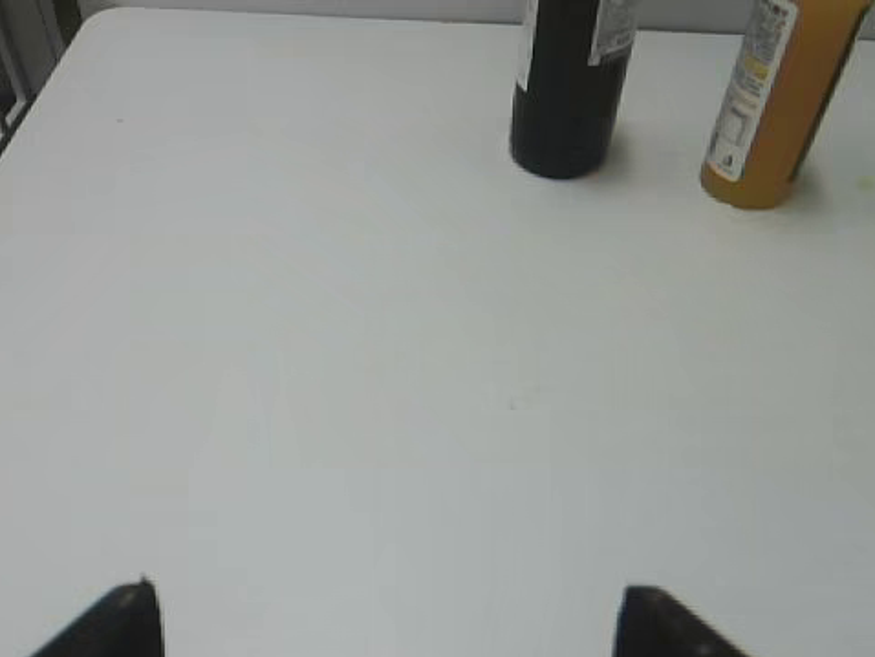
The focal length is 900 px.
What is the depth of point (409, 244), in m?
0.493
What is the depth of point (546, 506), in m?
0.382
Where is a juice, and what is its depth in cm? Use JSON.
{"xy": [775, 112], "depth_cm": 46.8}
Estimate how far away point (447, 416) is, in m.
0.414
